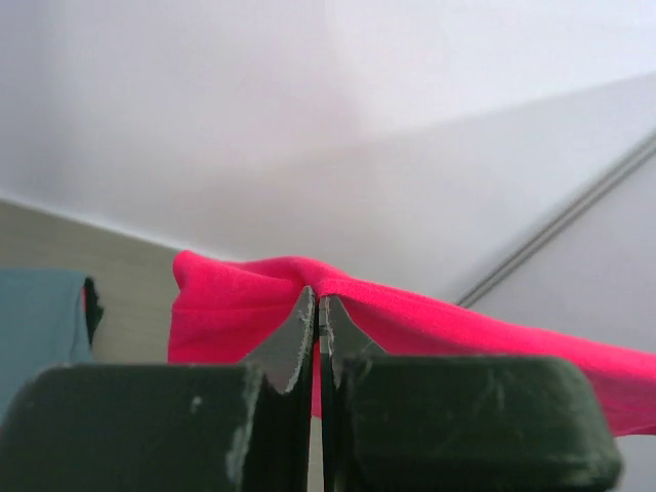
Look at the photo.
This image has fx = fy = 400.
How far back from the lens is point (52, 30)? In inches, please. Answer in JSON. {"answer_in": 21.6}
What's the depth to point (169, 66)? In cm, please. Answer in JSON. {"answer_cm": 60.6}
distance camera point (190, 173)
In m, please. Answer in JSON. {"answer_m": 0.737}
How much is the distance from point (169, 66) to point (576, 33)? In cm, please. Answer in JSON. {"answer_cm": 67.4}
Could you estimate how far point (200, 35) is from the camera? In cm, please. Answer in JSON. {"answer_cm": 58.5}
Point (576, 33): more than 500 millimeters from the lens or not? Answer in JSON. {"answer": true}
